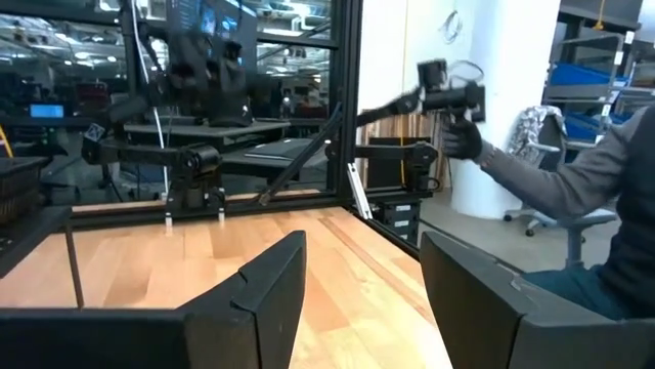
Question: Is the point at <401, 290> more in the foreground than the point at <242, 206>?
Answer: yes

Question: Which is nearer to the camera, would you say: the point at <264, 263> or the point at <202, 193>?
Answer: the point at <264, 263>

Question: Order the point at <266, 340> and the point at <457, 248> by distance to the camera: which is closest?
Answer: the point at <266, 340>

